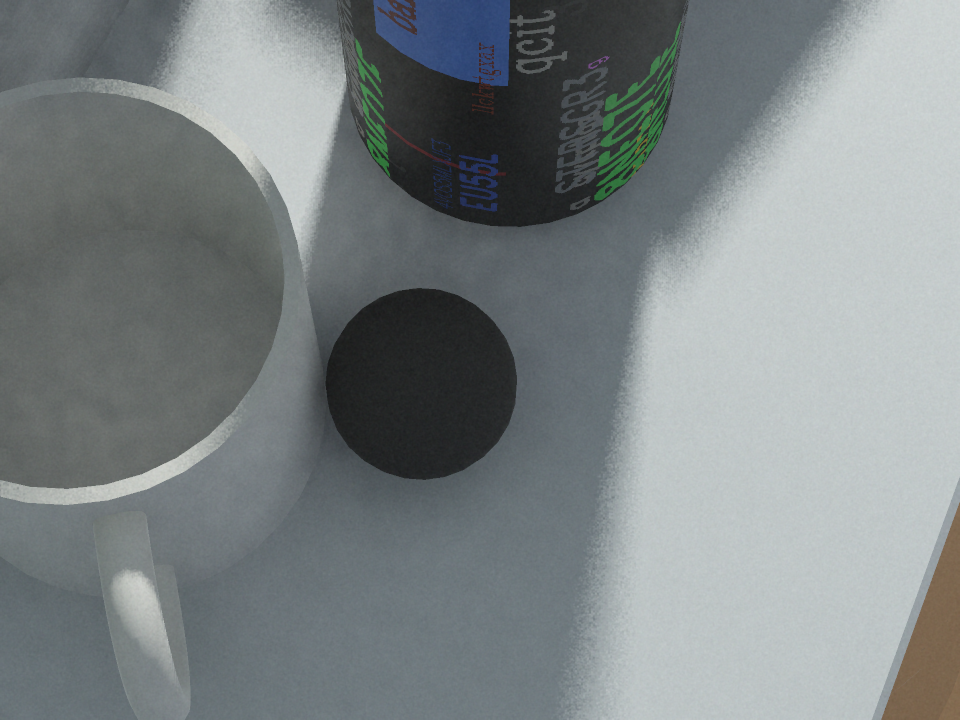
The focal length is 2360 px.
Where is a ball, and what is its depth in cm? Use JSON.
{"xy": [421, 383], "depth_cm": 47.2}
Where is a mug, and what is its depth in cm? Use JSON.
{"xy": [145, 359], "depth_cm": 51.0}
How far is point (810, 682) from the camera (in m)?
0.492
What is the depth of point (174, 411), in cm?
50.7
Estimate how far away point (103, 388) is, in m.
0.508
